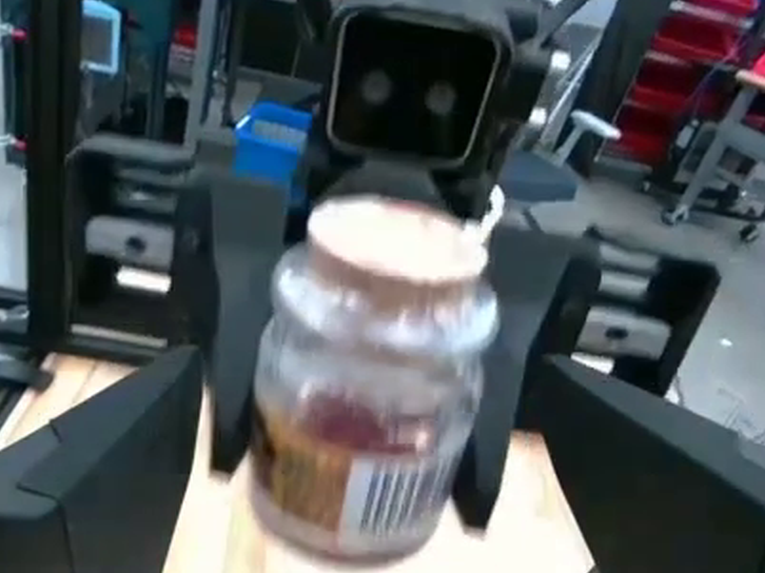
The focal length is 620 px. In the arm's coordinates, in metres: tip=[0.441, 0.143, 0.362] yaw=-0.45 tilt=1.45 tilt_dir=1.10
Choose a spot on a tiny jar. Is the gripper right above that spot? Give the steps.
Tiny jar: at (381, 328)
Spot straight below the gripper: (374, 379)
Gap right in the image ≈ -0.004 m
Gap up in the image ≈ -0.013 m, ignoring height (the point only appears above the landing spot because of the viewpoint)
Image right, in the arm's axes = (cos(yaw), sin(yaw)) = (cos(-0.45), sin(-0.45)) = (0.900, -0.435)
Image up, in the arm's axes = (-sin(yaw), cos(yaw)) = (0.435, 0.900)
Move = gap right * image right + gap up * image up = -0.004 * (0.900, -0.435) + (-0.013) * (0.435, 0.900) = (-0.009, -0.010) m
Target = tip + move = (0.441, 0.143) + (-0.009, -0.010) = (0.432, 0.133) m
Length of the move = sqrt((-0.009)^2 + (-0.010)^2) = 0.013 m
Lined up (within 0.02 m)? 0.013 < 0.02, so yes
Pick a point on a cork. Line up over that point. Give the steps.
Cork: at (394, 250)
Spot straight below the gripper: (374, 379)
Gap right in the image ≈ -0.003 m
Gap up in the image ≈ -0.003 m
Image right, in the arm's axes = (cos(yaw), sin(yaw)) = (cos(-0.45), sin(-0.45)) = (0.900, -0.435)
Image up, in the arm's axes = (-sin(yaw), cos(yaw)) = (0.435, 0.900)
Move = gap right * image right + gap up * image up = -0.003 * (0.900, -0.435) + (-0.003) * (0.435, 0.900) = (-0.004, -0.001) m
Target = tip + move = (0.441, 0.143) + (-0.004, -0.001) = (0.437, 0.142) m
Length of the move = sqrt((-0.004)^2 + (-0.001)^2) = 0.004 m
Lined up before moving (within 0.02 m)? 0.004 < 0.02, so yes
